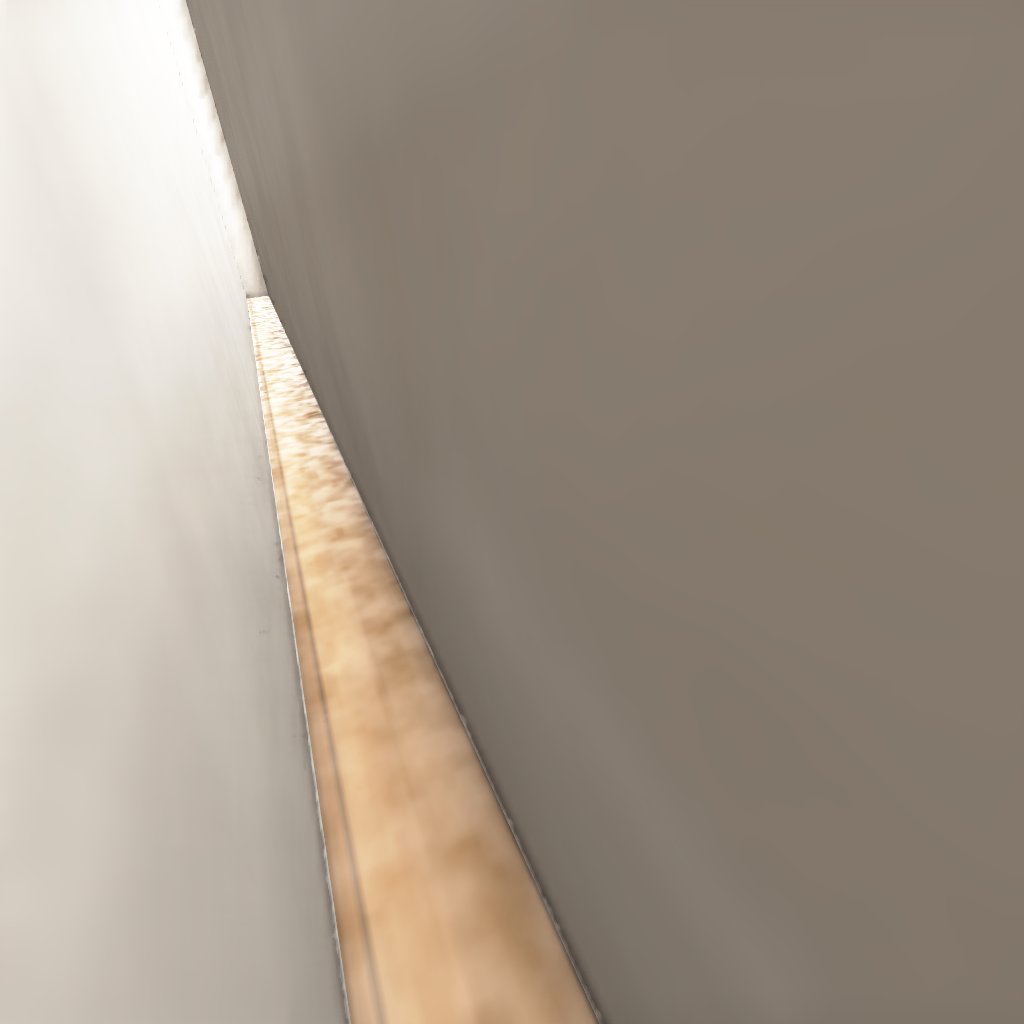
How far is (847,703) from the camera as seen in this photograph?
103 mm

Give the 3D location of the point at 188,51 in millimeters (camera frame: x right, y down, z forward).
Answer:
(-1946, -2771, 3417)

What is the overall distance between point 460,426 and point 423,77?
0.14 metres

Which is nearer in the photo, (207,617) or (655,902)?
(655,902)

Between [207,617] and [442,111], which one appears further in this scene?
[207,617]

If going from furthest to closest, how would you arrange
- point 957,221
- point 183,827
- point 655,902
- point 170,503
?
point 170,503 → point 655,902 → point 183,827 → point 957,221

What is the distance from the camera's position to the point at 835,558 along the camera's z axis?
0.317 feet

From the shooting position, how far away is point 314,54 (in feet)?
1.25

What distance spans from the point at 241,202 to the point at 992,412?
4682mm

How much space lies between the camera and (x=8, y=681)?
0.12m

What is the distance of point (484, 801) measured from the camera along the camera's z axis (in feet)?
1.64

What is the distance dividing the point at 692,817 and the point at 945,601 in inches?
4.72

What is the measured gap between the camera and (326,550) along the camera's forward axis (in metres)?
0.90

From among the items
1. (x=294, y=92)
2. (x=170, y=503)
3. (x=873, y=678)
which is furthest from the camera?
(x=294, y=92)

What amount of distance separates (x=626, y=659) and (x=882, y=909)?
0.286 ft

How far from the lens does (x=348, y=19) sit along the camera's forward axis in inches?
11.13

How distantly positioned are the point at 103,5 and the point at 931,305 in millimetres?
949

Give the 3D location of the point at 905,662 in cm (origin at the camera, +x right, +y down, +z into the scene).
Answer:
(6.2, 2.4, 9.0)

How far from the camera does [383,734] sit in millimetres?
574

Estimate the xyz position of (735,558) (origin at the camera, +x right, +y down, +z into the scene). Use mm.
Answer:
(47, 10, 121)

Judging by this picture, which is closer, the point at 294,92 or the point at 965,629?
the point at 965,629

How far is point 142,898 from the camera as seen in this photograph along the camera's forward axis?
155mm

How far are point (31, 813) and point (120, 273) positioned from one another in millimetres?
335
